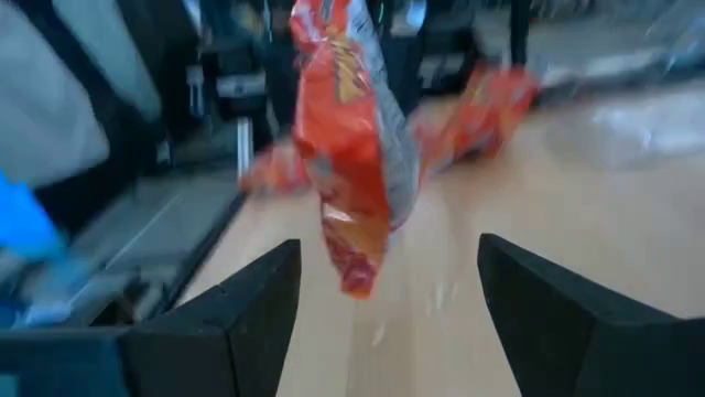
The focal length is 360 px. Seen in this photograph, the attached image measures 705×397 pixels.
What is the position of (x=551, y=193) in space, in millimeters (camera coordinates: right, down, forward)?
(209, -6, 373)

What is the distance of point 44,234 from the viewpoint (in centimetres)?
212.0

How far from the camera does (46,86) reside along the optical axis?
2.040 meters

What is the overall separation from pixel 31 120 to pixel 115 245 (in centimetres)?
83.7

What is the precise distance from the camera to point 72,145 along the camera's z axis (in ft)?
7.231

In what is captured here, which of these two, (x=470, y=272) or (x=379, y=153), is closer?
(x=379, y=153)

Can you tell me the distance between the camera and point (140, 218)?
2.318 metres

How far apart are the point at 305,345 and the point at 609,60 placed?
0.705 m

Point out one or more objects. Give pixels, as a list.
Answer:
- packet (351, 143)

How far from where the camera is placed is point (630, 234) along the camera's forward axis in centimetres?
29.6

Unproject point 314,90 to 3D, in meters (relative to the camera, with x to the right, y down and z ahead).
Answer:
(-0.011, -0.032, 0.108)

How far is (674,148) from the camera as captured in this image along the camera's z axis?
0.392 meters

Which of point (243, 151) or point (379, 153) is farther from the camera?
point (243, 151)

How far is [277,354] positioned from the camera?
0.083m

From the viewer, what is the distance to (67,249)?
2.156m

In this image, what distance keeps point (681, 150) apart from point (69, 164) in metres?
2.787

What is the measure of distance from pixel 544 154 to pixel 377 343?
33.0cm

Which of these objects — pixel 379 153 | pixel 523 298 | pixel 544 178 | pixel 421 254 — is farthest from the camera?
pixel 544 178
